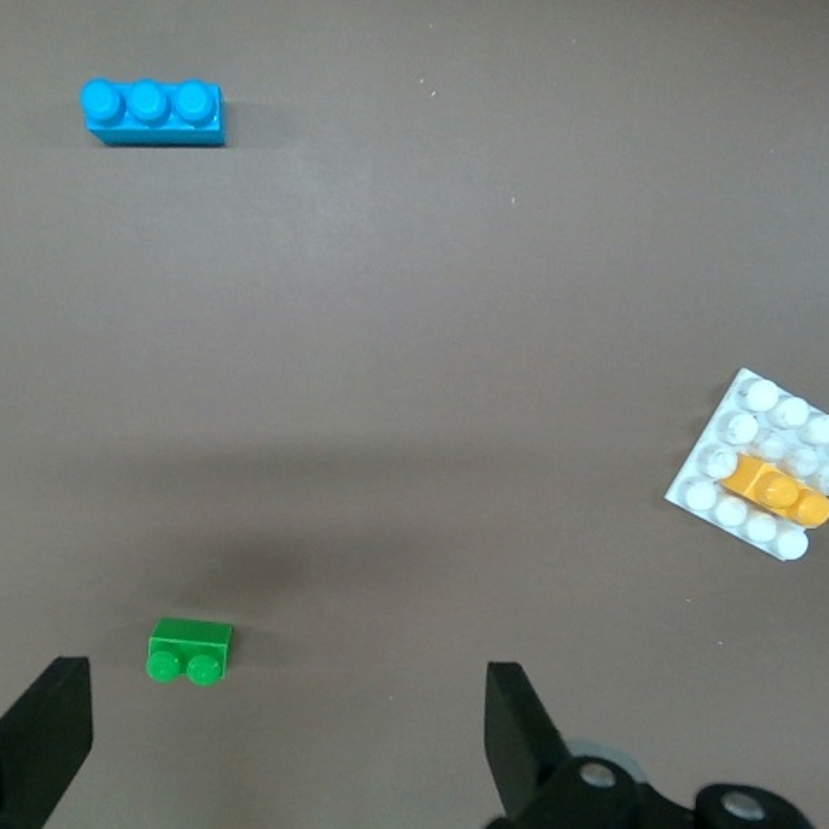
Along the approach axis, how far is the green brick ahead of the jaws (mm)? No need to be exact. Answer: 362 mm
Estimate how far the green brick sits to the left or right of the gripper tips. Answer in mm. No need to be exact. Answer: Left 111 mm
